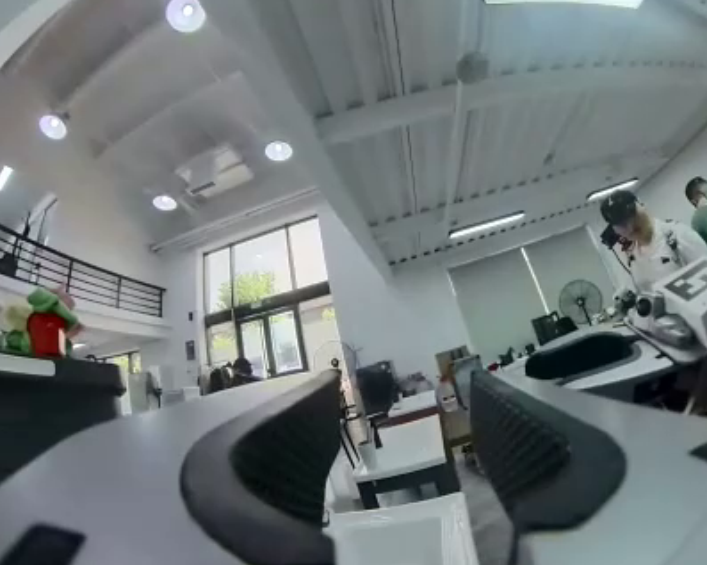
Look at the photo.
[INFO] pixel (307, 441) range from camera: 3.2 inches.
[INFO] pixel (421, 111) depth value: 65.3 inches.
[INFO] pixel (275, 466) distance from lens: 2.7 inches.
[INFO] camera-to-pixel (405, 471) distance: 45.3 inches.
